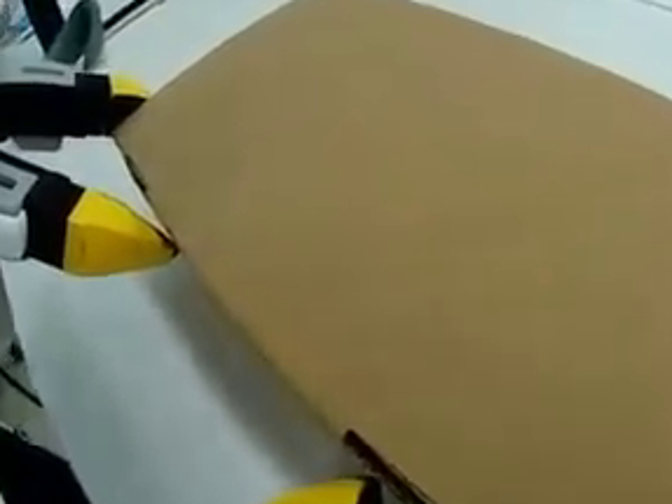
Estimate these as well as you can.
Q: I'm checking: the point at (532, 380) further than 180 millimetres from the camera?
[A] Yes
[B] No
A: B
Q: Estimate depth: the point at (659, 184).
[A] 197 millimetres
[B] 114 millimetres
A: B
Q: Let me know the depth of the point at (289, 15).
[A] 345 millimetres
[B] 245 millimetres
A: B
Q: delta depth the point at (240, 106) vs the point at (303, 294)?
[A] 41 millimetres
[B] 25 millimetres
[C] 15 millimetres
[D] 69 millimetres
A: D
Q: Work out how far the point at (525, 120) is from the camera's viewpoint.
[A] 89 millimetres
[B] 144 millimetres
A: B
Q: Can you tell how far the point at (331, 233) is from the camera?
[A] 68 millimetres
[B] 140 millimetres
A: B
